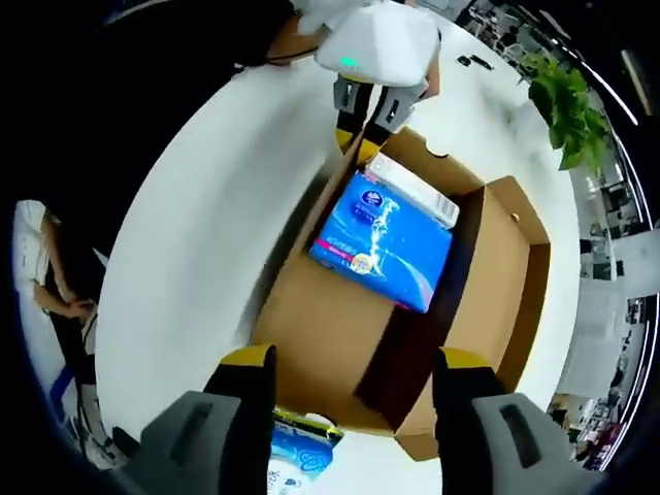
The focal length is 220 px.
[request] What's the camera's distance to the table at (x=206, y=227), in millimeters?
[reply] About 223 millimeters
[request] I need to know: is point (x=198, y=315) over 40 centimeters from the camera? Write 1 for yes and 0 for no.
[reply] 0
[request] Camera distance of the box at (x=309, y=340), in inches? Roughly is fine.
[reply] About 9 inches
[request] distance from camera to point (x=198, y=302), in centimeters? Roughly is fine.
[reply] About 21 centimeters
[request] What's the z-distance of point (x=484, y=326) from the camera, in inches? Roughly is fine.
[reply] About 8 inches
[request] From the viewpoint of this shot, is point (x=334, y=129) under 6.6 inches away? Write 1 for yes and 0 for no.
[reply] 0
